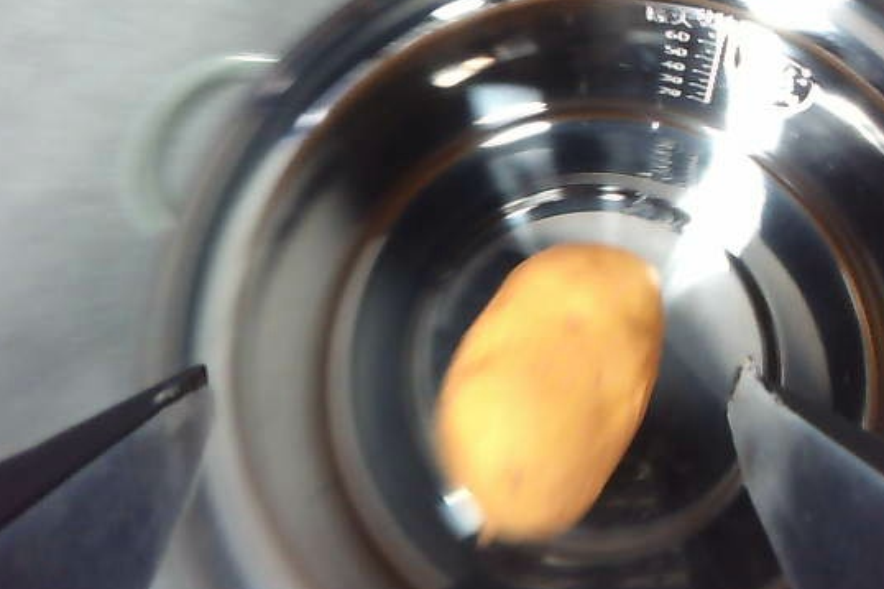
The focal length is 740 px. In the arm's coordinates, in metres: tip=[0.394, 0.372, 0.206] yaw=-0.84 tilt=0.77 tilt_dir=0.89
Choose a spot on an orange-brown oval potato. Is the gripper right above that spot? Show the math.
Orange-brown oval potato: pixel (552, 380)
Where the gripper would land: (513, 443)
Error right in the image ≈ 0.011 m
Error up in the image ≈ 0.017 m
Image right, in the arm's axes = (cos(yaw), sin(yaw)) = (cos(-0.84), sin(-0.84)) = (0.667, -0.745)
Image up, in the arm's axes = (-sin(yaw), cos(yaw)) = (0.745, 0.667)
Move = error right · image right + error up · image up = 0.011 · (0.667, -0.745) + 0.017 · (0.745, 0.667) = (0.020, 0.003) m
New position = tip + move = (0.394, 0.372) + (0.020, 0.003) = (0.414, 0.375) m
Distance to move = √(0.020² + 0.003²) = 0.02022 m
Lined up (within 0.02 m)? 0.02022 ≥ 0.02, so no
